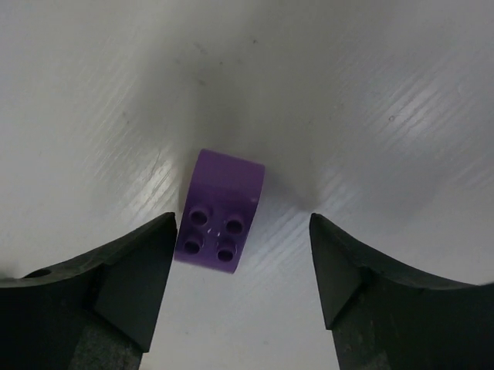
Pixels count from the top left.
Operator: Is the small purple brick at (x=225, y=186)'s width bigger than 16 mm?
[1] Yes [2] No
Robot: 1
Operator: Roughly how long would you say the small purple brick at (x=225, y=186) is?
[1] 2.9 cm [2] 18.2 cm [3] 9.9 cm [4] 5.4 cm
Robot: 4
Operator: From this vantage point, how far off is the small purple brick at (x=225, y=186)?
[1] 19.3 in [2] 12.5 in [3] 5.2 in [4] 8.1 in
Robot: 3
